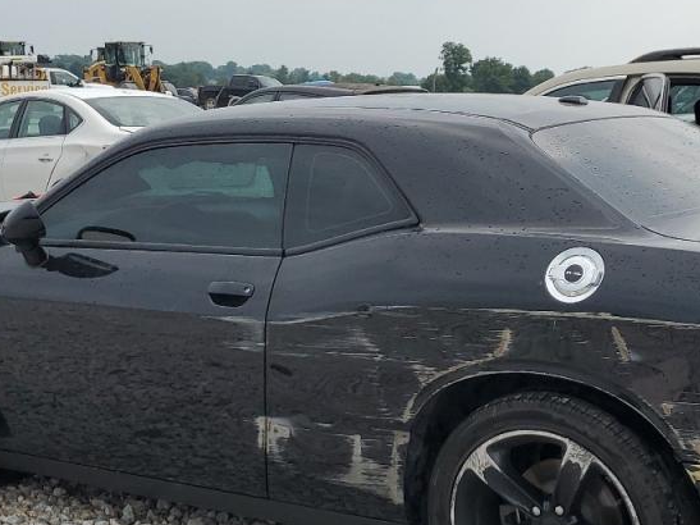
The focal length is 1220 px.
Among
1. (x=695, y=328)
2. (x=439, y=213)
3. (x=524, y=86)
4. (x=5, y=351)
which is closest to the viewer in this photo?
(x=695, y=328)

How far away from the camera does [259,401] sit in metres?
3.86

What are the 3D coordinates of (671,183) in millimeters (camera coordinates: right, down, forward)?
(995, -243, 3775)

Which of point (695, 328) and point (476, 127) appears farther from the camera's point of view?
point (476, 127)

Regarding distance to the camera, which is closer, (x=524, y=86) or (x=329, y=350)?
(x=329, y=350)

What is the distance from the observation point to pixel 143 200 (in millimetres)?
4360

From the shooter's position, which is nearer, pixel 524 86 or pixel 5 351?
pixel 5 351

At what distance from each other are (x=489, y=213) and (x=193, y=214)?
3.75ft

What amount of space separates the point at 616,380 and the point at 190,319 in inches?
58.1

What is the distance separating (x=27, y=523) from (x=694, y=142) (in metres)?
2.86

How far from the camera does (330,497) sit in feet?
12.4

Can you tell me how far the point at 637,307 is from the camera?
3132 millimetres

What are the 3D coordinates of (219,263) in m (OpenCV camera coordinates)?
(-0.42, 0.01, 4.02)

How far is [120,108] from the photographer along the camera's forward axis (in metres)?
11.8

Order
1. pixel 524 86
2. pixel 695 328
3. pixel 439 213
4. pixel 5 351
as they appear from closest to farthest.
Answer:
pixel 695 328 < pixel 439 213 < pixel 5 351 < pixel 524 86

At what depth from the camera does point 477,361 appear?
3398 mm

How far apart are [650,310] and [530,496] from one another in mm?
645

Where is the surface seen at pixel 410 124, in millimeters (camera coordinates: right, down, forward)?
(190, -425, 3860)

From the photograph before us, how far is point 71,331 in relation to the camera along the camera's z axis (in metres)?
4.35

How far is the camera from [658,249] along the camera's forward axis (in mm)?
3222

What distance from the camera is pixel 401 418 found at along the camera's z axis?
358 cm

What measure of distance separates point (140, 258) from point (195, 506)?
908 mm

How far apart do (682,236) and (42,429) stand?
2.45m
